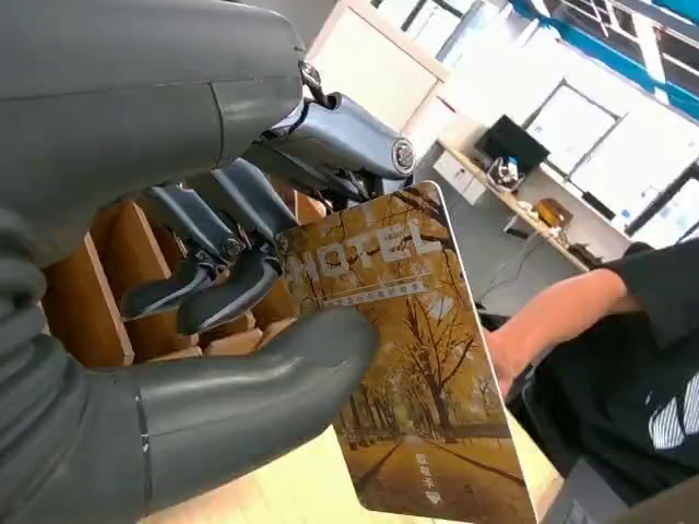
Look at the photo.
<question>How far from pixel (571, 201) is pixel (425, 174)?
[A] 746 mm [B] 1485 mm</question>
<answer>[A]</answer>
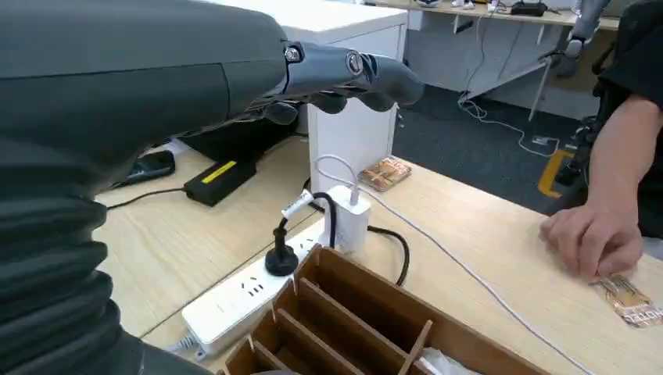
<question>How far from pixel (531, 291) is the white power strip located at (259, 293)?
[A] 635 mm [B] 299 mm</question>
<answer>[B]</answer>
